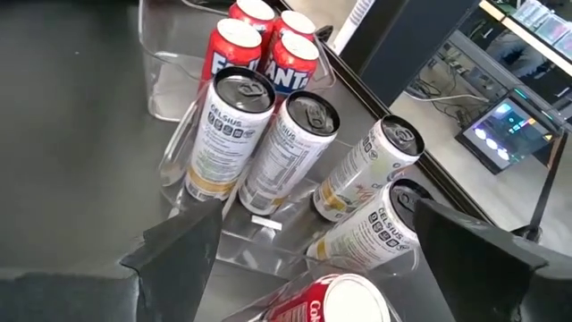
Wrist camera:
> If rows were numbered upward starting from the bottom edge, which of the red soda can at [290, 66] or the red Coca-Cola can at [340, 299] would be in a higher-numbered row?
The red soda can
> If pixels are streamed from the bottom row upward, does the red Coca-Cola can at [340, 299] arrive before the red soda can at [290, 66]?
Yes
